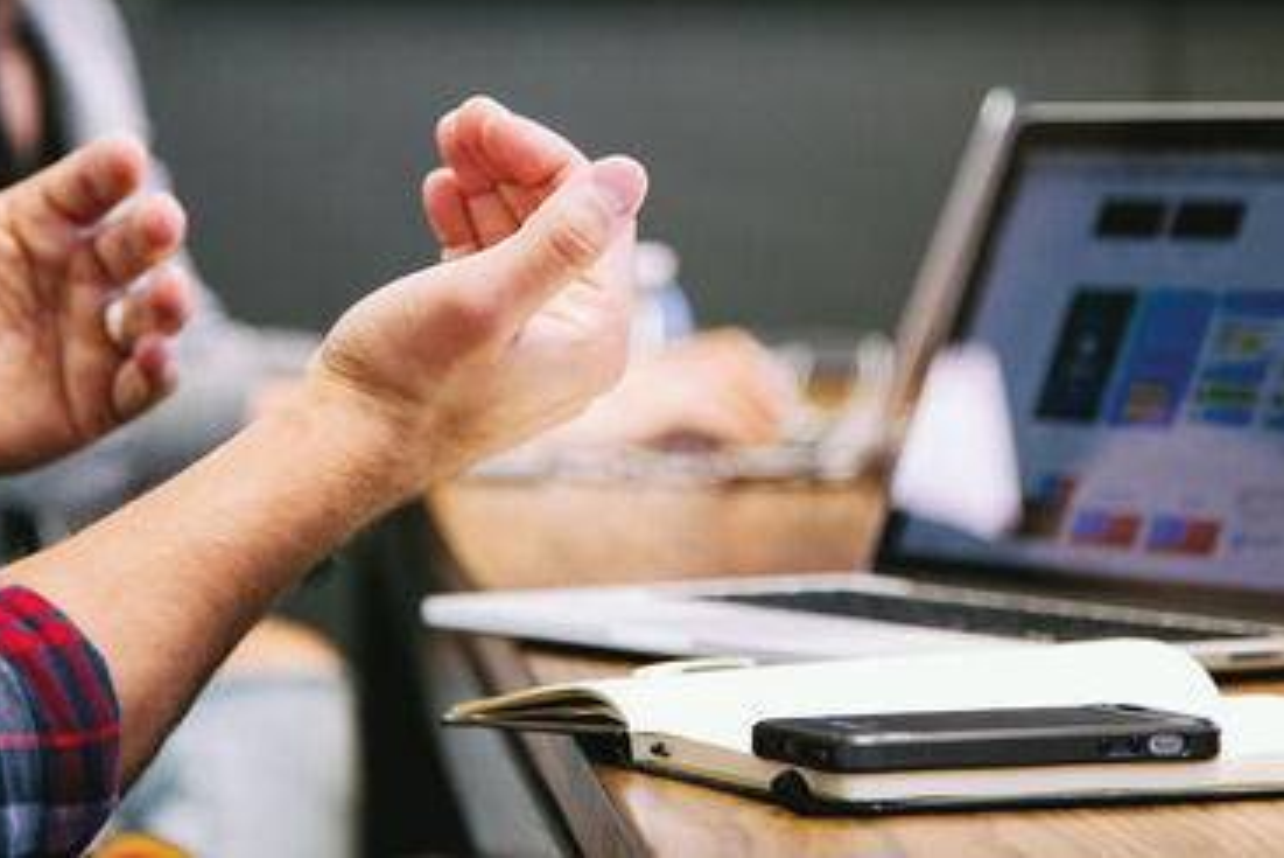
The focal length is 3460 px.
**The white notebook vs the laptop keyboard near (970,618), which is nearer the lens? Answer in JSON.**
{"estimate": "white notebook"}

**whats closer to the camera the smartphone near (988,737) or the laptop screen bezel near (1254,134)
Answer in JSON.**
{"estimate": "smartphone"}

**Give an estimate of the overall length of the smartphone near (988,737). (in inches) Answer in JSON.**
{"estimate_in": 4.6}

